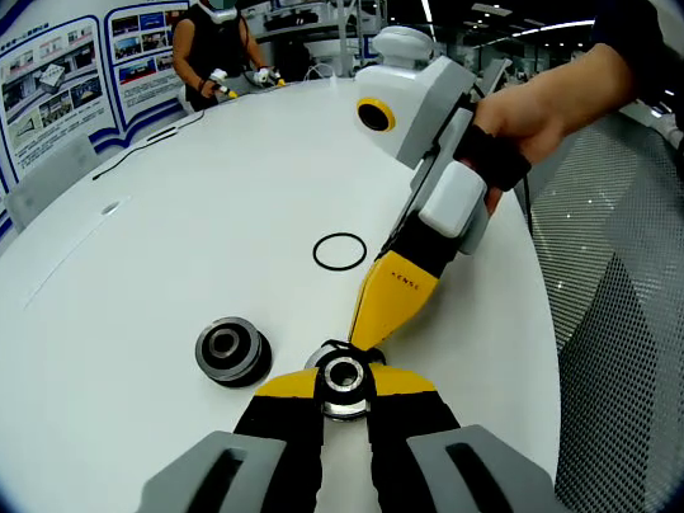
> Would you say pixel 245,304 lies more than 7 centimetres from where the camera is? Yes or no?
yes
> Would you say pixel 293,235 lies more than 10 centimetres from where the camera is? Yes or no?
yes
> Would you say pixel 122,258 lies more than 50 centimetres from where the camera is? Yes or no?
no
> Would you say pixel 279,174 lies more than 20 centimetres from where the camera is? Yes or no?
yes
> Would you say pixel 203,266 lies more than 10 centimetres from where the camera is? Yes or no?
yes
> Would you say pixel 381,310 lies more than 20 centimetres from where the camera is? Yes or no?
no
